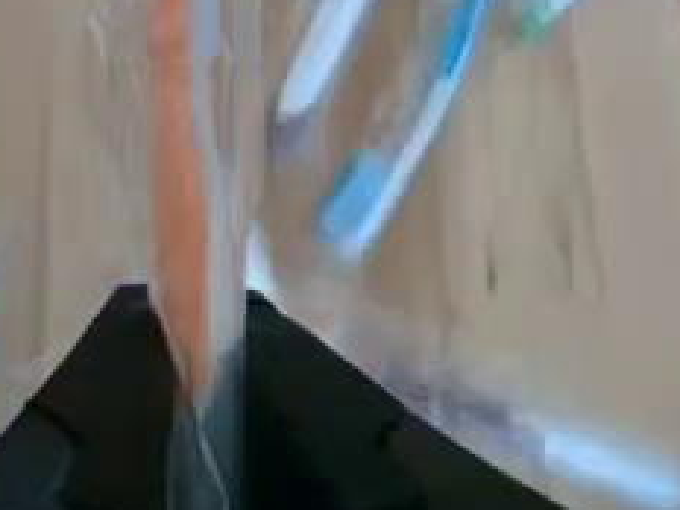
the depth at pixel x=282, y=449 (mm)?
Roughly 75 mm from the viewpoint.
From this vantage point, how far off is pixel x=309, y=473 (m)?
Its depth is about 0.069 m.
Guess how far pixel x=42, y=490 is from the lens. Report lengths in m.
Maybe 0.061 m.
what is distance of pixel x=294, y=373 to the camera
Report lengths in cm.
8.3 cm or so.
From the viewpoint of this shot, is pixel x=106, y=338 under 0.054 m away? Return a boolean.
False
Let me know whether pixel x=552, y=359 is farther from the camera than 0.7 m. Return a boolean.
False
